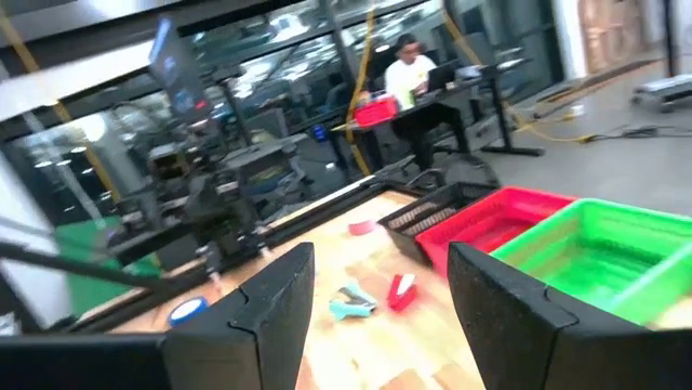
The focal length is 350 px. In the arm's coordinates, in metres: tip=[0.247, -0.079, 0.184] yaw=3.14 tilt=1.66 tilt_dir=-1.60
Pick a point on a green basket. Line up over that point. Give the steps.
Green basket: pixel (607, 250)
Spot straight below the gripper: below the image
Offset right in the image ~ 0.197 m
Offset up in the image ~ 0.230 m
Image right, in the arm's axes = (cos(yaw), sin(yaw)) = (cos(3.14), sin(3.14)) = (-1.000, 0.002)
Image up, in the arm's axes = (-sin(yaw), cos(yaw)) = (-0.002, -1.000)
Move = offset right * image right + offset up * image up = 0.197 * (-1.000, 0.002) + 0.230 * (-0.002, -1.000) = (-0.197, -0.230) m
New position = tip + move = (0.247, -0.079) + (-0.197, -0.230) = (0.050, -0.309) m
Distance to move = sqrt((-0.197)**2 + (-0.230)**2) = 0.303 m
Lined up before moving (within 0.02 m)? 0.303 >= 0.02, so no
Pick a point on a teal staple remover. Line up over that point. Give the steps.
Teal staple remover: pixel (351, 303)
Spot straight below the gripper: below the image
Offset right in the image ~ -0.082 m
Offset up in the image ~ 0.288 m
Image right, in the arm's axes = (cos(yaw), sin(yaw)) = (cos(3.14), sin(3.14)) = (-1.000, 0.002)
Image up, in the arm's axes = (-sin(yaw), cos(yaw)) = (-0.002, -1.000)
Move = offset right * image right + offset up * image up = -0.082 * (-1.000, 0.002) + 0.288 * (-0.002, -1.000) = (0.081, -0.288) m
New position = tip + move = (0.247, -0.079) + (0.081, -0.288) = (0.328, -0.367) m
Distance to move = sqrt(0.081**2 + (-0.288)**2) = 0.299 m
Lined up before moving (within 0.02 m)? 0.299 >= 0.02, so no
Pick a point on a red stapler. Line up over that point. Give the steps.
Red stapler: pixel (402, 294)
Spot straight below the gripper: below the image
Offset right in the image ~ -0.016 m
Offset up in the image ~ 0.261 m
Image right, in the arm's axes = (cos(yaw), sin(yaw)) = (cos(3.14), sin(3.14)) = (-1.000, 0.002)
Image up, in the arm's axes = (-sin(yaw), cos(yaw)) = (-0.002, -1.000)
Move = offset right * image right + offset up * image up = -0.016 * (-1.000, 0.002) + 0.261 * (-0.002, -1.000) = (0.015, -0.261) m
New position = tip + move = (0.247, -0.079) + (0.015, -0.261) = (0.262, -0.340) m
Distance to move = sqrt(0.015**2 + (-0.261)**2) = 0.261 m
Lined up before moving (within 0.02 m)? 0.261 >= 0.02, so no
